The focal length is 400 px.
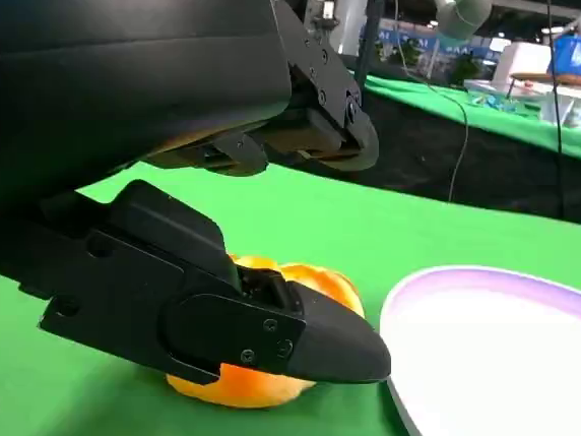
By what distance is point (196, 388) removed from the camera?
156mm

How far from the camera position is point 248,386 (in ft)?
0.500

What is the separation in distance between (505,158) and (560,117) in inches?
5.38

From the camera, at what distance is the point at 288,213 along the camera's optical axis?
375 millimetres

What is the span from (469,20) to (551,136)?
78.5 centimetres

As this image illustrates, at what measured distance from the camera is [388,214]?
413mm

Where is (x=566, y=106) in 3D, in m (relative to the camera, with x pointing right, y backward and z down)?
(0.546, -0.773, -0.223)

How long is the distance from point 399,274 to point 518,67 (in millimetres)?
1939

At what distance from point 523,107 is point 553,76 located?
0.151 m

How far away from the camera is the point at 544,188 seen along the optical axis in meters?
0.788

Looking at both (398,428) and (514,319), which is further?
(514,319)

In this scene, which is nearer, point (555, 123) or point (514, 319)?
point (514, 319)

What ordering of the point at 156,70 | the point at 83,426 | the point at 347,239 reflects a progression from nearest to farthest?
the point at 156,70 → the point at 83,426 → the point at 347,239

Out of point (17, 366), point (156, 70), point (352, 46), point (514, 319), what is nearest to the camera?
point (156, 70)

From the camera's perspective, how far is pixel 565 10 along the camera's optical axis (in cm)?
492.8

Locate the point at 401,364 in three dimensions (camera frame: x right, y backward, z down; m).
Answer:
(0.054, -0.194, 0.072)

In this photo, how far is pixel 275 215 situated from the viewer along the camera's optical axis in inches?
14.36

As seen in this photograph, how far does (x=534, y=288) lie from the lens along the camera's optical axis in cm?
25.3

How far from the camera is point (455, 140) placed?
78.4cm

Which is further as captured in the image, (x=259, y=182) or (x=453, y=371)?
(x=259, y=182)

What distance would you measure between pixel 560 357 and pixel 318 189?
282mm

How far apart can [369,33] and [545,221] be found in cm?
45.3

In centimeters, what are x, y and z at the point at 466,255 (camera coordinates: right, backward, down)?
(15.6, -34.9, 3.3)
